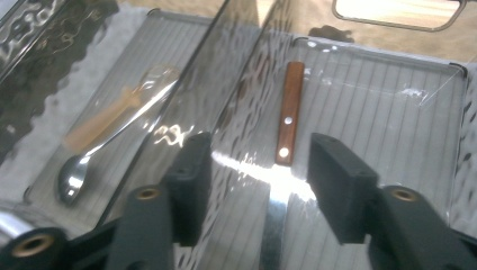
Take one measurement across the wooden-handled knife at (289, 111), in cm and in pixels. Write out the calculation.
Physical size ~ 9.3 cm
Edges: (283, 164), (296, 61)
Size in pixels = sqrt((296 - 283)**2 + (164 - 61)**2) = 104 px
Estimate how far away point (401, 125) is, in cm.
19.6
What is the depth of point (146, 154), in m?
0.147
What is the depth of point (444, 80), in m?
0.204
